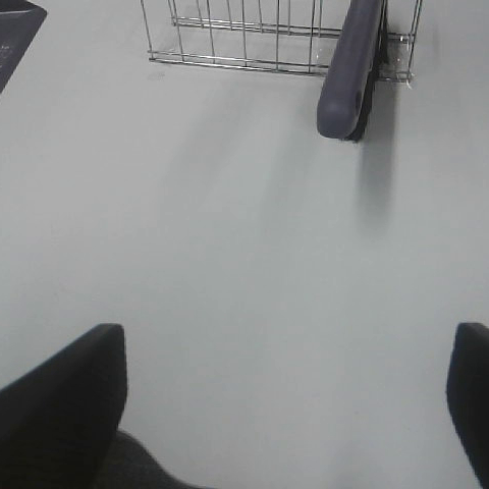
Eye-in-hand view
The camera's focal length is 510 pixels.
Before grasping the brush at (348, 71), what lateral and vertical alignment move is needed (cm)? A rough figure will do. Answer in a sentence.

I'd say 4 centimeters to the right and 5 centimeters up.

Teleop check — nudging the hand 38 centimeters forward, would it still be short of the brush at (348, 71)?

No.

